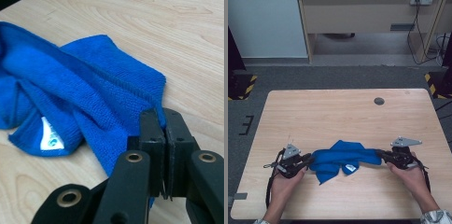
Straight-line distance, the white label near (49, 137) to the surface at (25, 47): 119 millimeters.
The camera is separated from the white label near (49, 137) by 184 millimeters.
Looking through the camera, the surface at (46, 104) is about 200 millimeters away.
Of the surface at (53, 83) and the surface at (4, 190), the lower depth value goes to the surface at (4, 190).
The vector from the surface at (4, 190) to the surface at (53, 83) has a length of 98 millimeters.
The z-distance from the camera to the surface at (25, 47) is 242 millimeters.
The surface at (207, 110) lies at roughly 158 millimeters from the camera.
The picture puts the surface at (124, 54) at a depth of 207 millimeters.
